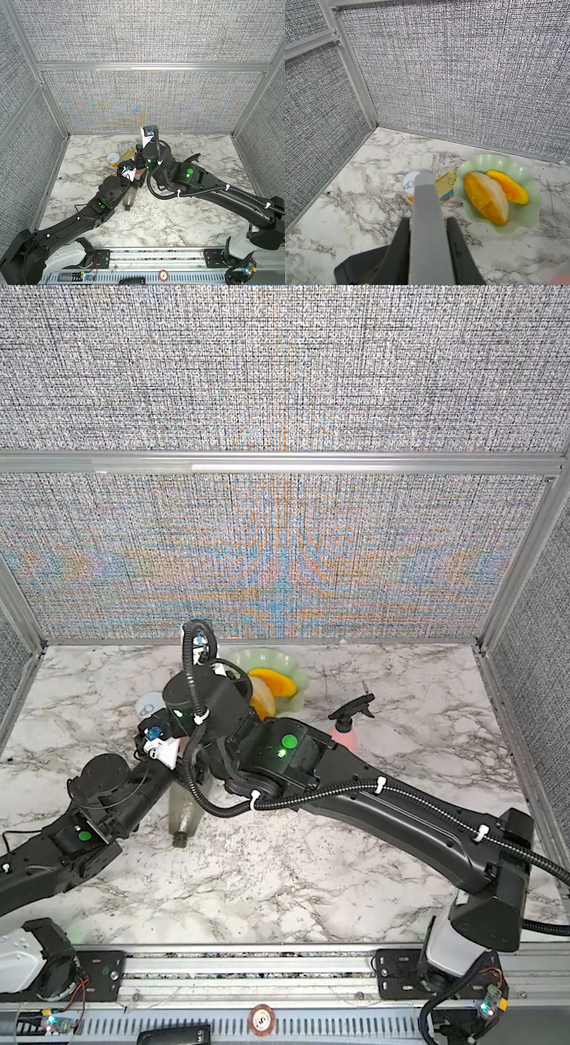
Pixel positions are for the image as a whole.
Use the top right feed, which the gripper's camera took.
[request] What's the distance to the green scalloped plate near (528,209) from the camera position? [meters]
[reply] 0.43 m
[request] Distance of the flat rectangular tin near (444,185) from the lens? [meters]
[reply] 0.48 m
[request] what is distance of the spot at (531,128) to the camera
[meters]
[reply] 0.53 m
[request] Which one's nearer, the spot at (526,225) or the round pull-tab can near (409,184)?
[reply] the spot at (526,225)
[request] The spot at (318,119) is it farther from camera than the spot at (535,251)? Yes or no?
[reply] yes
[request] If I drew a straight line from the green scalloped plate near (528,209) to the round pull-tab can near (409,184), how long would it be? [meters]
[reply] 0.33 m
